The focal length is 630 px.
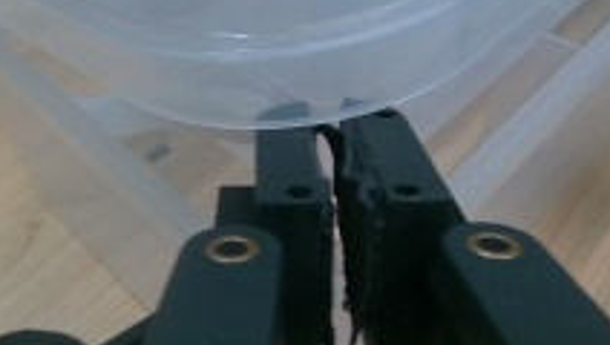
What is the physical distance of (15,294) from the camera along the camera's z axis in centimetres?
22.2

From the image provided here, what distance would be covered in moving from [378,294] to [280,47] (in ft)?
0.139

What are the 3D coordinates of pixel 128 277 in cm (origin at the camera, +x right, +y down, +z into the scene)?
(-6.2, 3.7, 21.7)

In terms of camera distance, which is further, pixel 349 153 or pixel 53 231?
pixel 53 231

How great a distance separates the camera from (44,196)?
0.243 m

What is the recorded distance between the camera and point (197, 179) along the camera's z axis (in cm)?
25.8

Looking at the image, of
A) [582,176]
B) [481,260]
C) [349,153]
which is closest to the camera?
[481,260]

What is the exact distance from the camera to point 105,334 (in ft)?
0.696

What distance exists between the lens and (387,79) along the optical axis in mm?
114

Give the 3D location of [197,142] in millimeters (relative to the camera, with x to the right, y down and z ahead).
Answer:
(-47, -13, 272)

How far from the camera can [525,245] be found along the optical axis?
0.078 metres

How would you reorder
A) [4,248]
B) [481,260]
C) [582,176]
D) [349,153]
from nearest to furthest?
1. [481,260]
2. [349,153]
3. [4,248]
4. [582,176]

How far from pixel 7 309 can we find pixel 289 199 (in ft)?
0.576

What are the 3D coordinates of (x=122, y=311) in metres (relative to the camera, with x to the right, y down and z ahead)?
(-0.064, 0.049, 0.218)

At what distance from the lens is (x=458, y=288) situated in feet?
0.232

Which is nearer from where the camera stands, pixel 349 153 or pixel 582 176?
pixel 349 153

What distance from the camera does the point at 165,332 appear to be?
62 millimetres

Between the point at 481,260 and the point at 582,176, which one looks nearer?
the point at 481,260

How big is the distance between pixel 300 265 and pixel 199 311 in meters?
0.024

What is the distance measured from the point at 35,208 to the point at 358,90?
18.3cm

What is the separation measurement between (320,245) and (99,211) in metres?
0.144

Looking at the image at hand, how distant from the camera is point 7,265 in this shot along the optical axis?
0.230m

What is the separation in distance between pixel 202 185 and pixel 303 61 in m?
0.160
